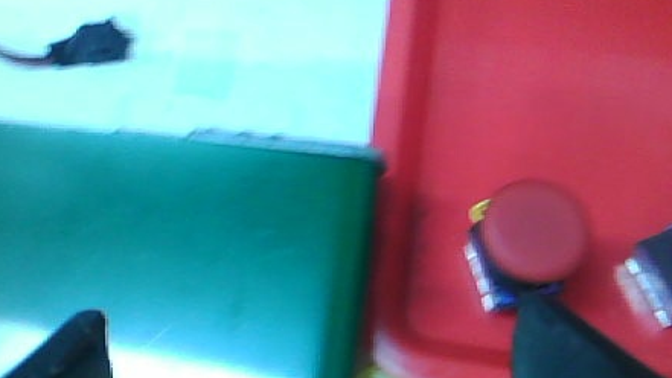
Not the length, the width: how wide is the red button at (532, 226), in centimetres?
3.6 cm.
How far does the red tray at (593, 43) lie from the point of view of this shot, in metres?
0.372 m.
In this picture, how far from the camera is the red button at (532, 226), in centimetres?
26.7 cm.
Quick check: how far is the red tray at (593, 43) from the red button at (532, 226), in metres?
0.146 m.
